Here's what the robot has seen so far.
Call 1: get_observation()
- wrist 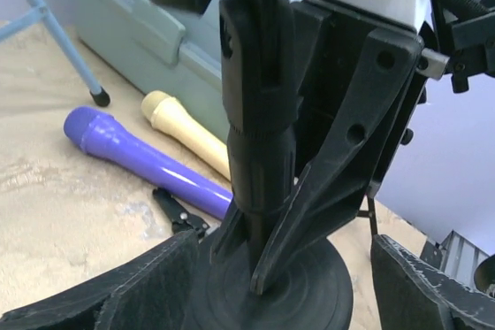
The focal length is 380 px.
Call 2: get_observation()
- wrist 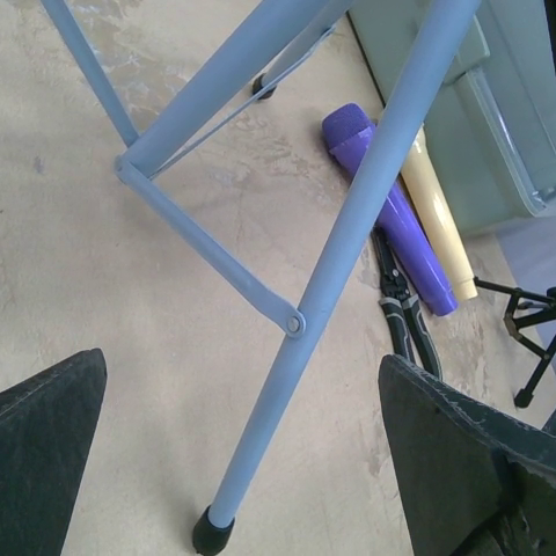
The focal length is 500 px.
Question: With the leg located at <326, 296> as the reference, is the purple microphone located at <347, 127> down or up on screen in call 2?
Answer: Up.

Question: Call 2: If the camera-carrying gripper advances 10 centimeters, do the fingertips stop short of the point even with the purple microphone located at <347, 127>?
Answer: Yes.

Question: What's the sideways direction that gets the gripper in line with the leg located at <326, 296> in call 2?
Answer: Right.

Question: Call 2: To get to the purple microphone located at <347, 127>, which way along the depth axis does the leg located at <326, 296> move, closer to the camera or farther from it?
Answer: Farther.

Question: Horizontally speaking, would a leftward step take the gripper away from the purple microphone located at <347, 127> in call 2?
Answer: Yes.

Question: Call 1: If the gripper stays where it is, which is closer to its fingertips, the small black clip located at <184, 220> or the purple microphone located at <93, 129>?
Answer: The small black clip.

